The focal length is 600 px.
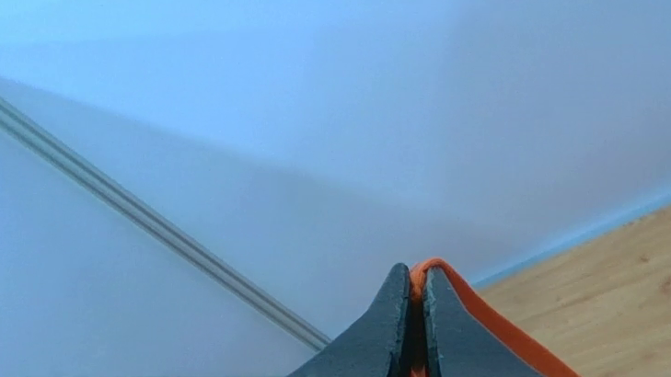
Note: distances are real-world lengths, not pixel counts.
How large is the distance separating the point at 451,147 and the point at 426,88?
11.0 cm

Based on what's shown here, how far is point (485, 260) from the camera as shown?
1.06 metres

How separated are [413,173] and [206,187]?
376 mm

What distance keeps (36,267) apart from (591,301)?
2.910 ft

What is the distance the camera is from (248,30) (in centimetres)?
86.8

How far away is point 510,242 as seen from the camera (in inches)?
39.83

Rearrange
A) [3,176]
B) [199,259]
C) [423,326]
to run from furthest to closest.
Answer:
[199,259] → [3,176] → [423,326]

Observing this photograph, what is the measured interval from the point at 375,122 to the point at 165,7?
0.34 meters

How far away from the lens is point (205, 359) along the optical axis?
1.16 metres

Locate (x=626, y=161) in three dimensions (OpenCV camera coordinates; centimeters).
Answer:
(44.3, -4.2, 85.1)

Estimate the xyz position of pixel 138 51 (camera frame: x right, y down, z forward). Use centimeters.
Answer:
(-28.7, -20.3, 93.4)

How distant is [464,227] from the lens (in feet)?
3.33

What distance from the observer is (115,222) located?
3.742 ft

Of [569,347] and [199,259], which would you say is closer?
[569,347]

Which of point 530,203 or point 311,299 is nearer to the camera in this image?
point 530,203

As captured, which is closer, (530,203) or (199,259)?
(530,203)

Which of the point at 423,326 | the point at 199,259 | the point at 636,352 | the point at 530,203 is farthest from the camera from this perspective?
the point at 199,259

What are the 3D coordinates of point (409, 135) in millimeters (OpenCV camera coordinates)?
(117, -82, 921)

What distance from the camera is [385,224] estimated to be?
3.474 feet

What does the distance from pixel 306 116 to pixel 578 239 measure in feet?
1.61

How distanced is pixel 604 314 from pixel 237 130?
2.085ft

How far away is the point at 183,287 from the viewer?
3.878 feet

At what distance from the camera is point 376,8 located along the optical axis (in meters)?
0.80
